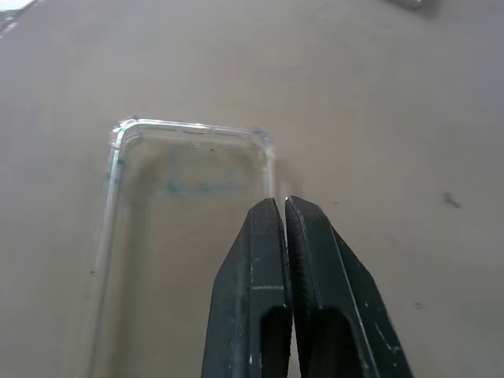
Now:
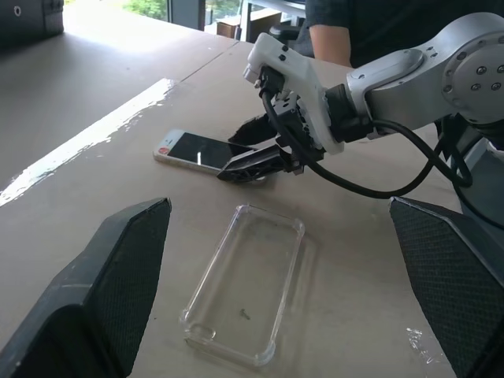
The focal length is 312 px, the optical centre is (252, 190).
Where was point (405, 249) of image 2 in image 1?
on the gripper
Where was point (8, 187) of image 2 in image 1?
out of view
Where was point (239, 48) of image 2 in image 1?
out of view
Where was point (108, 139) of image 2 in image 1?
out of view
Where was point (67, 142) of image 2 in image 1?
out of view
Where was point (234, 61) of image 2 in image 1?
out of view
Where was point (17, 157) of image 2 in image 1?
out of view
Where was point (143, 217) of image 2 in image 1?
on the gripper
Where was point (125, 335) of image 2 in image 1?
on the gripper
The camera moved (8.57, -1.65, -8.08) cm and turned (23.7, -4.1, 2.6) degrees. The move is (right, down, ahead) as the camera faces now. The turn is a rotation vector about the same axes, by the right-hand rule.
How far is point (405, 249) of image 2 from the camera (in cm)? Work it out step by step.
In image 1: it moves with the camera, so can't triangulate
Estimated depth ≈ 9.1 cm
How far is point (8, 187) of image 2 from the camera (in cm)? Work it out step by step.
In image 1: out of view, so can't triangulate
Estimated depth ≈ 24.6 cm
